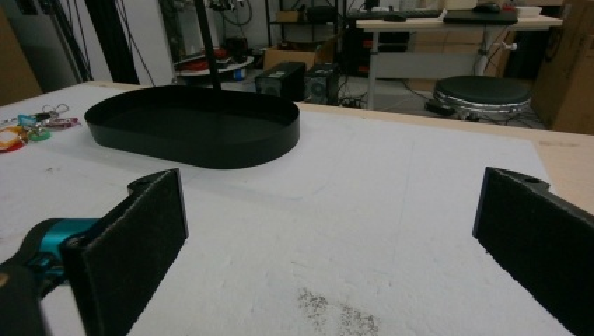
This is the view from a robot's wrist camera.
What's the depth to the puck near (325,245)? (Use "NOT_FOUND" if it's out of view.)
NOT_FOUND
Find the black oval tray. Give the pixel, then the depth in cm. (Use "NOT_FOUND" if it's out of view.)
(195,125), 41.6 centimetres
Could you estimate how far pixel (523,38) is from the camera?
~202.5 centimetres
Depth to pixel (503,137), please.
~35.7 centimetres
